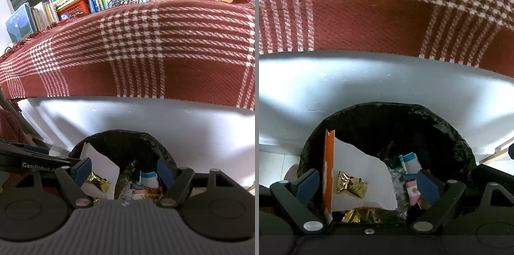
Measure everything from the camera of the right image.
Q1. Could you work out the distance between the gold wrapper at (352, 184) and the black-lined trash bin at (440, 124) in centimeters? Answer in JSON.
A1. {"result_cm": 18.5}

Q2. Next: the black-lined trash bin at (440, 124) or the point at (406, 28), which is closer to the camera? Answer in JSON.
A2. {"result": "point at (406, 28)"}

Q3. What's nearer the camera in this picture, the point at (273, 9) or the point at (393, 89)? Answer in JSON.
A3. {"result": "point at (273, 9)"}

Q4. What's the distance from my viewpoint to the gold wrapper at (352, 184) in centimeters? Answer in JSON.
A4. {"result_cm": 31.9}

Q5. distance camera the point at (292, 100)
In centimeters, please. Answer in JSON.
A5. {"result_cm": 36.6}

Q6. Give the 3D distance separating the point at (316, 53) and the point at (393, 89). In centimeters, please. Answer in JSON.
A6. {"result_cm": 15.7}

